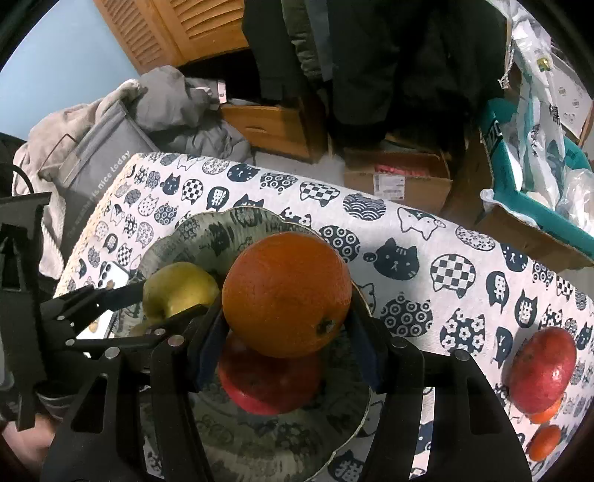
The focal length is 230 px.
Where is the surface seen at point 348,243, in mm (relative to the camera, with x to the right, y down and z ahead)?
(54, 3, 197)

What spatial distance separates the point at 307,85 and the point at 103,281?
50.2 centimetres

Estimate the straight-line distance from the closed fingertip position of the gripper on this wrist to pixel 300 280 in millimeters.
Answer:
47

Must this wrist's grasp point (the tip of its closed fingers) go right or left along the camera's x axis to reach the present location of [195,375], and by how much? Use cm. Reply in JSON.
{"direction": "left", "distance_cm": 3.2}

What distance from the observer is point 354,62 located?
250mm

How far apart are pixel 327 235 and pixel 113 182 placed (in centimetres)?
44.4

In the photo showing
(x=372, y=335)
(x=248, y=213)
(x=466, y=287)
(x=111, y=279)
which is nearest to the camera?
(x=372, y=335)

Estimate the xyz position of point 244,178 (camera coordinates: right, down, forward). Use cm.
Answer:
(-4.9, -7.1, 25.3)

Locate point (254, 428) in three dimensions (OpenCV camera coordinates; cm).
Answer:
(-2.9, 16.8, 15.1)

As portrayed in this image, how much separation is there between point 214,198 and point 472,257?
275 mm

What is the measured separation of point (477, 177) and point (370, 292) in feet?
1.091

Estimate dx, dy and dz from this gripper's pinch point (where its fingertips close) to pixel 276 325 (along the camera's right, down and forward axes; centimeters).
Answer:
(-0.5, -0.3, -4.5)

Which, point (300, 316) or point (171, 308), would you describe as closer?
point (300, 316)

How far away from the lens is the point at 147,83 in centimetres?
46.3

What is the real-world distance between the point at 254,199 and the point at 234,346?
0.505 feet

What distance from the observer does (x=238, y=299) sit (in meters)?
0.089

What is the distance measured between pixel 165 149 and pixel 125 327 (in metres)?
0.615

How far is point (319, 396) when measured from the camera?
0.492ft

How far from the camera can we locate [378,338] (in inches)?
3.02

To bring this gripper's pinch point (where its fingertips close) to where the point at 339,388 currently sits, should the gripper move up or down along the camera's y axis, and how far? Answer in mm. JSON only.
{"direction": "down", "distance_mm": 78}

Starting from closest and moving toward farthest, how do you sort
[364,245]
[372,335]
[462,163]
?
[372,335], [364,245], [462,163]

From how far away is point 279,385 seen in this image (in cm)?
11.8

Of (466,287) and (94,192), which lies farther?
(94,192)

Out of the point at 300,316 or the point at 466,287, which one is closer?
the point at 300,316

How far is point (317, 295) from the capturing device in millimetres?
87

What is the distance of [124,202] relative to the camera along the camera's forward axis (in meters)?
0.316

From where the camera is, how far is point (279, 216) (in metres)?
0.222
